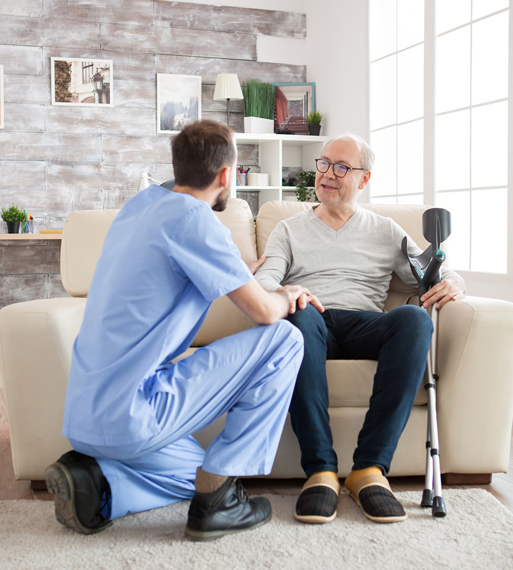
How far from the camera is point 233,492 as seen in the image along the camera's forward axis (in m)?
1.54

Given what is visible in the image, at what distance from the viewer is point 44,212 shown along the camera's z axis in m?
4.82

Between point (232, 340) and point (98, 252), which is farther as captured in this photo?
point (98, 252)

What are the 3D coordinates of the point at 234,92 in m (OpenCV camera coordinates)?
(-0.18, -1.58, 5.01)

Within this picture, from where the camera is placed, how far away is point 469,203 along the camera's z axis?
3.57 meters

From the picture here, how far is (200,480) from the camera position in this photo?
4.98ft

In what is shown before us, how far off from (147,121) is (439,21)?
2381 mm

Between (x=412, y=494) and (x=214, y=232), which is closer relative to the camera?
(x=214, y=232)

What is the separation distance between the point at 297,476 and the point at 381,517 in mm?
373

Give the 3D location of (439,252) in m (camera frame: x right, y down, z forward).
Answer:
(0.59, -0.10, 1.96)

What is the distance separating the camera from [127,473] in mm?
1611

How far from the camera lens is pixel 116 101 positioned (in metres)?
4.93

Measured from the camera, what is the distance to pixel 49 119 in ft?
15.7

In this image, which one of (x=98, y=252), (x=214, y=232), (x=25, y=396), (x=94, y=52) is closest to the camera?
(x=214, y=232)

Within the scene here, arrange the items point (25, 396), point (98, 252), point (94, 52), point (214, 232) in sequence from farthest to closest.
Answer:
point (94, 52), point (98, 252), point (25, 396), point (214, 232)

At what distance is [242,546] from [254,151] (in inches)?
170

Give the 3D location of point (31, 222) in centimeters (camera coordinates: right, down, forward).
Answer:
(-170, -48, 462)

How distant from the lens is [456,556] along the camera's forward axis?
1441mm

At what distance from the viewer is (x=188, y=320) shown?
1473 mm

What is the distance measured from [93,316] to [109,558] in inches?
22.4

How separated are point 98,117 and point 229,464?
402 cm

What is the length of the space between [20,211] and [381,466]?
3664mm

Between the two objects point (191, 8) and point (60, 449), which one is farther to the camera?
point (191, 8)
